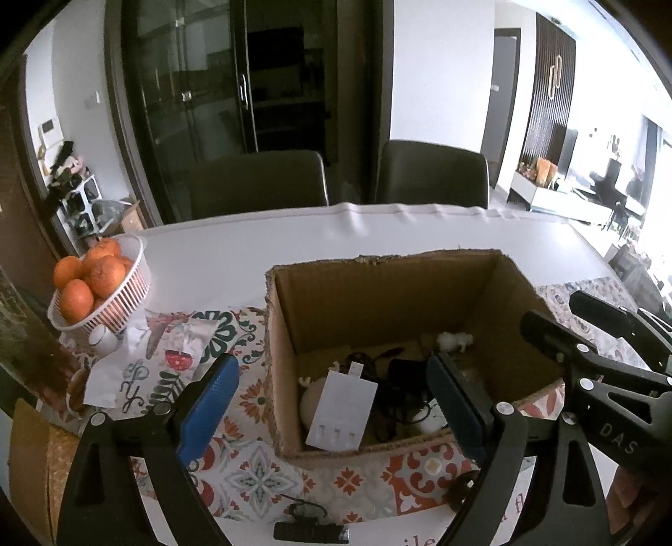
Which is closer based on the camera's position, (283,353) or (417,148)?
(283,353)

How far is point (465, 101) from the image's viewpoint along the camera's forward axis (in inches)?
40.40

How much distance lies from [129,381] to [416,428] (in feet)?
1.017

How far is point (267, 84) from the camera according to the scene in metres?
1.092

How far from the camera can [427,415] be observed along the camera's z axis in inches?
8.43

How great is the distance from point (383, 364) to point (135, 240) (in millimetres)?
513

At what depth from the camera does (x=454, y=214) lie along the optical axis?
1.869 ft

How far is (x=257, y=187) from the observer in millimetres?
591

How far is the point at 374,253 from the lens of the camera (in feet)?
1.528

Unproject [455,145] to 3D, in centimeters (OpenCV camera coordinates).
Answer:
(71.9, -82.3, 123.5)

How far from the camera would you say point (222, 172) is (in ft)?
1.889

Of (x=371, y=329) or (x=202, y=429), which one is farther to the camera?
(x=371, y=329)

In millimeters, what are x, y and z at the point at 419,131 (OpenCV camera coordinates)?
(470, -840, 1174)

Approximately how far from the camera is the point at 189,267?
448 mm

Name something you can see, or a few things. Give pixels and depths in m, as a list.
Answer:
- white flat power strip [341,413]: 0.211 m
- open cardboard box [378,294]: 0.242 m
- small white figurine [452,341]: 0.285 m

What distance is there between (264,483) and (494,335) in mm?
303

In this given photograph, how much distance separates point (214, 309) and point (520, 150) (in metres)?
3.014
